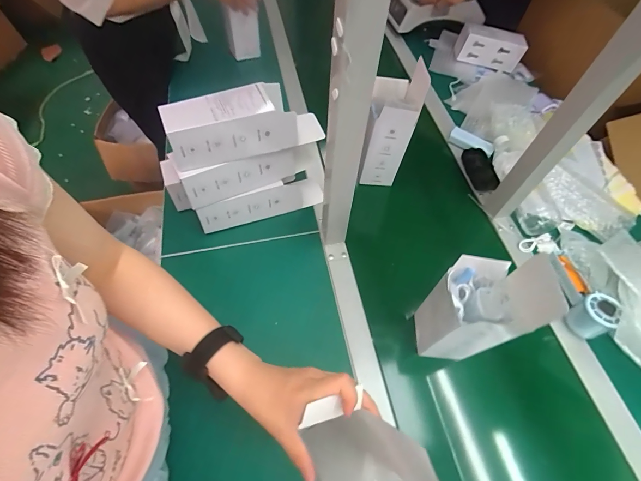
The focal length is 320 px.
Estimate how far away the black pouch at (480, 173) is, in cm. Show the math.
Opposite edges: (471, 148), (488, 192)
Physical size ≈ 10.3 cm
Apparent size = √((488 − 471)² + (192 − 148)²) = 47 px
Depth = focal length × physical size / apparent size = 320 × 10.3 / 47 = 70.1 cm
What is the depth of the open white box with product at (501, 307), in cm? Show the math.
Opposite edges: (414, 327), (555, 270)
Physical size ≈ 20.1 cm
Apparent size = √((555 − 414)² + (327 − 270)²) = 152 px
Depth = focal length × physical size / apparent size = 320 × 20.1 / 152 = 42.3 cm
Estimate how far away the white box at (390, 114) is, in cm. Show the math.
Opposite edges: (417, 60), (393, 182)
Physical size ≈ 23.6 cm
Apparent size = √((417 − 393)² + (182 − 60)²) = 124 px
Depth = focal length × physical size / apparent size = 320 × 23.6 / 124 = 60.9 cm
